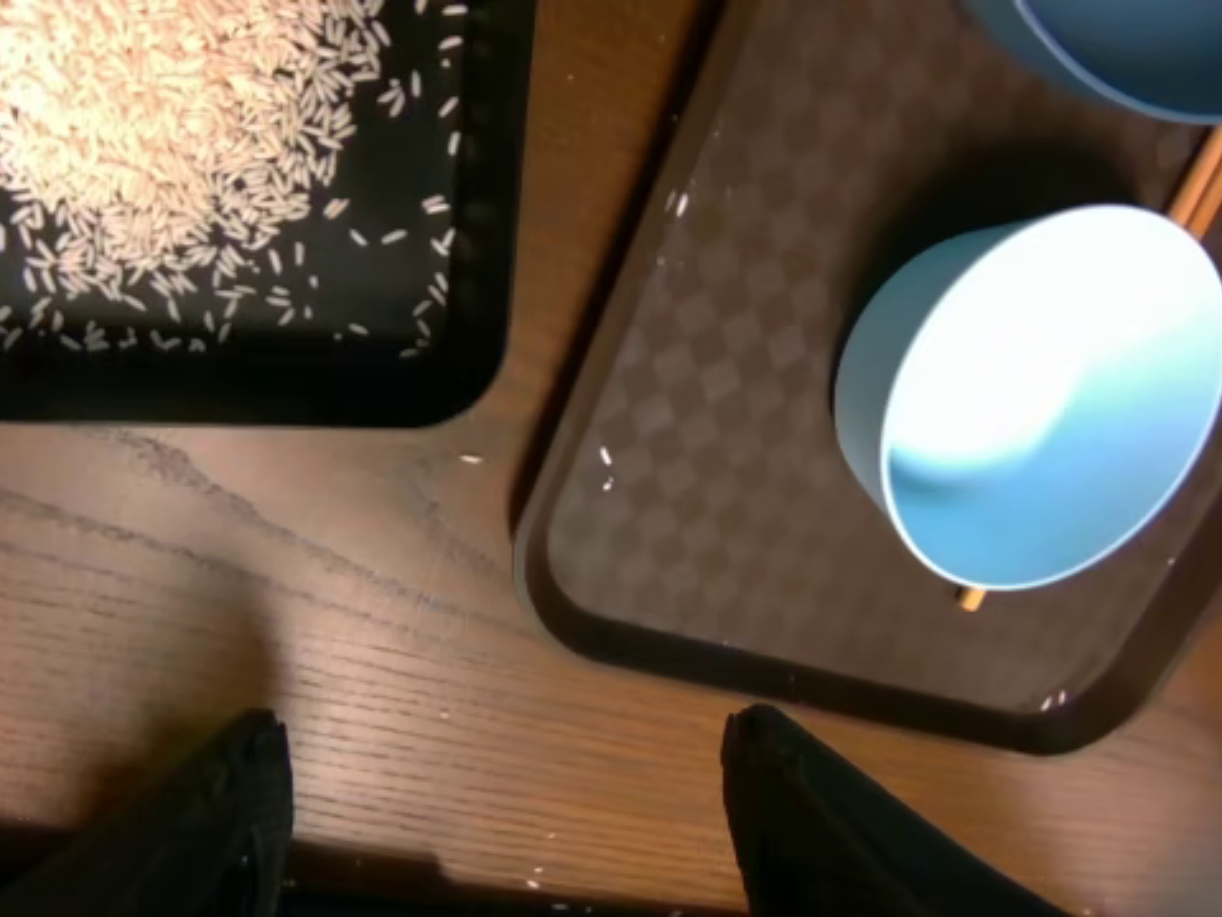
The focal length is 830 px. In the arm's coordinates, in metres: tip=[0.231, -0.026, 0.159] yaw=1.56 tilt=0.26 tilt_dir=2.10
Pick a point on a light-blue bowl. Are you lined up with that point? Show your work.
Light-blue bowl: at (1034, 365)
Spot straight below the gripper: (384, 421)
Gap right in the image ≈ 0.227 m
Gap up in the image ≈ 0.004 m
Image right, in the arm's axes = (cos(yaw), sin(yaw)) = (cos(1.56), sin(1.56)) = (0.011, 1.000)
Image up, in the arm's axes = (-sin(yaw), cos(yaw)) = (-1.000, 0.011)
Move = gap right × image right + gap up × image up = 0.227 × (0.011, 1.000) + 0.004 × (-1.000, 0.011) = (-0.002, 0.227) m
Goal = tip + move = (0.231, -0.026) + (-0.002, 0.227) = (0.229, 0.201) m
Distance to move = √((-0.002)² + 0.227²) = 0.227 m
Lined up (within 0.02 m)? 0.227 ≥ 0.02, so no
